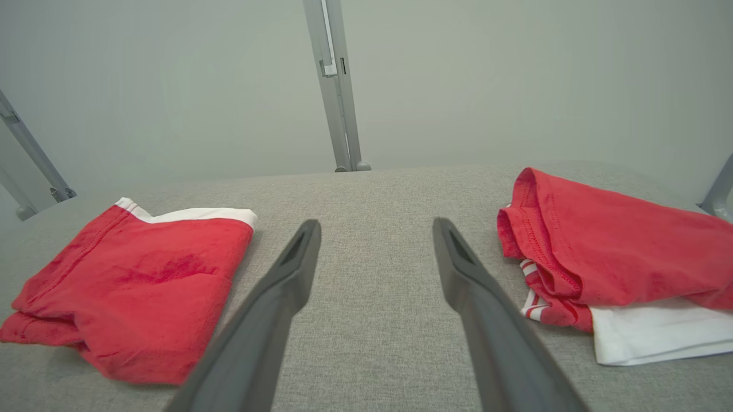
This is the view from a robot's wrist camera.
Q1. Which one is more in the foreground, the spot at pixel (452, 290) or the garment seen at (142, 286)?
A1. The spot at pixel (452, 290).

Q2. Estimate the camera's range to the spot at pixel (296, 146). (in mm)
A2. 722 mm.

Q3. In the actual world, the garment seen at (142, 286) is how far from the spot at pixel (627, 46), in mm?
A3. 850 mm.

Q4. does the spot at pixel (609, 333) exceed 80 mm in distance from the camera
(Y/N)
A4. Y.

Q5. Work out which of the spot at pixel (149, 230) and the spot at pixel (457, 94) is closer to the camera.
A5. The spot at pixel (149, 230).

Q6. Please give distance of the spot at pixel (452, 290) from the spot at pixel (609, 333). (in mm)
A6. 168 mm.

Q7. How far is the spot at pixel (413, 125) from me, looking through this camera, in mm?
A7. 668 mm.

Q8. What is the depth value of the spot at pixel (627, 46), in mm?
A8. 529 mm.

